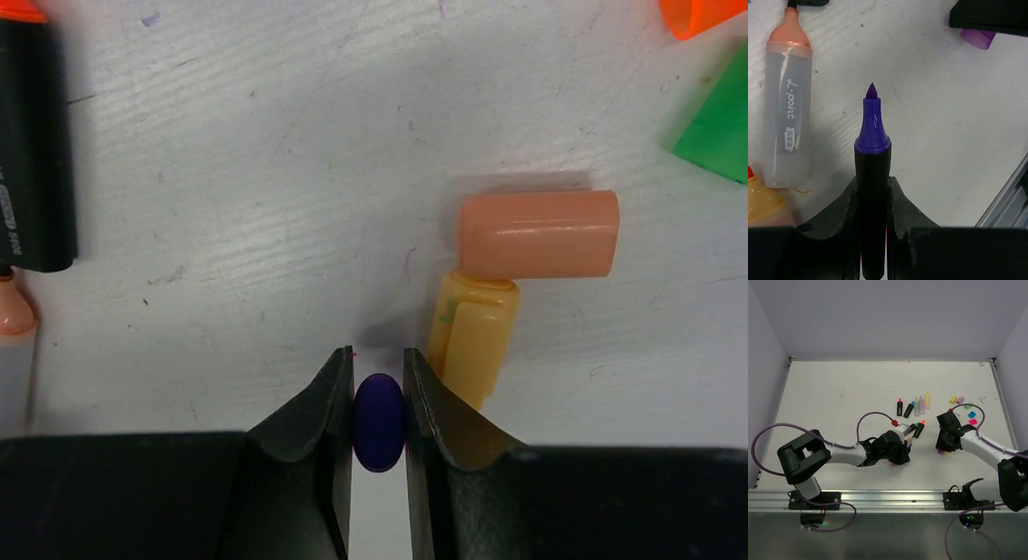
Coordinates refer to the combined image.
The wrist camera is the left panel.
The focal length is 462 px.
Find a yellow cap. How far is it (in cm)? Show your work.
Position in the image: (470, 332)
Edges: (431, 328), (507, 349)
Size in pixels = sqrt((507 - 431)^2 + (349 - 328)^2) = 79 px
Physical size: about 2.3 cm
Distance = focal length * physical size / size in pixels = 462 * 2.3 / 79 = 13.5 cm
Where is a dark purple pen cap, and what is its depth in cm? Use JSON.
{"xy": [377, 422], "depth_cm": 12.7}
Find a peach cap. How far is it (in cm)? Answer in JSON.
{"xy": [538, 234], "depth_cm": 11.9}
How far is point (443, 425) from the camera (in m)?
0.09
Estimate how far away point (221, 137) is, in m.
0.13
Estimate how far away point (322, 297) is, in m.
0.15
